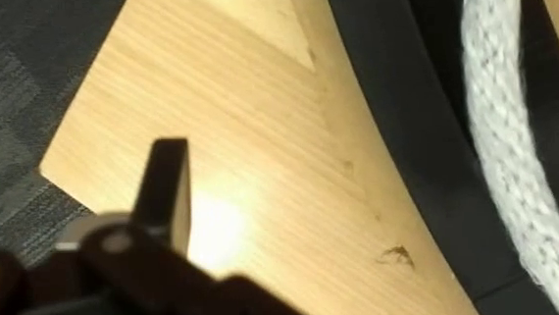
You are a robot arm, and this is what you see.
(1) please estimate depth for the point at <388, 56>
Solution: Somewhere near 23.7 cm.
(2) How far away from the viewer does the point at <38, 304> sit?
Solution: It's about 10.7 cm away.
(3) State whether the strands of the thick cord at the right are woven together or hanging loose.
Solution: woven together
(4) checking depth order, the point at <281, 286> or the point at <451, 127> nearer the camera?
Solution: The point at <451, 127> is the nearer one.
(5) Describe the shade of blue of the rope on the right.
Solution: The rope isn't blue; it is white.
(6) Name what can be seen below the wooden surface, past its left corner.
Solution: A dark, patterned carpeted floor is below the wooden surface.
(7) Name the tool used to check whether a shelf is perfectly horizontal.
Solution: a spirit level
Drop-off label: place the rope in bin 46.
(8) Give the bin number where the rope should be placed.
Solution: The rope should be placed in bin 46.
